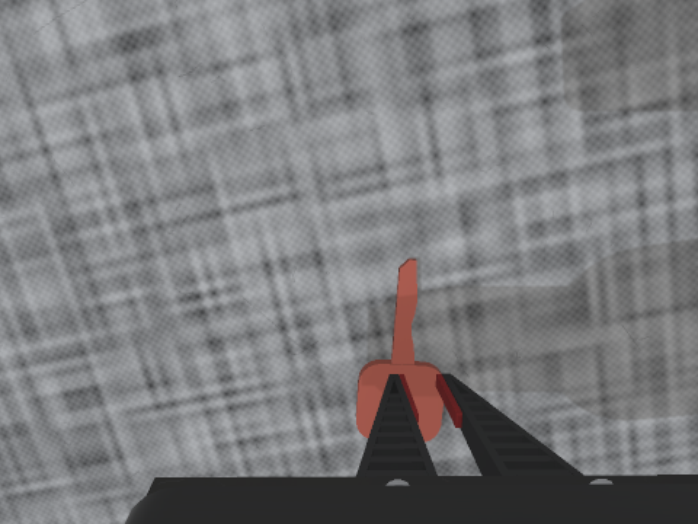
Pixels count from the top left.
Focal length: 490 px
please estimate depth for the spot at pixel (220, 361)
6.2 inches.
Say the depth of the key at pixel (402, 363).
6.1 inches.
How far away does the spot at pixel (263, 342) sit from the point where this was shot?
6.1 inches.
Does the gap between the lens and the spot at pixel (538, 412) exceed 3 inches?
Yes.
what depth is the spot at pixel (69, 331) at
6.0 inches.
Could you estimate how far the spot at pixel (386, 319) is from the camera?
6.1 inches.
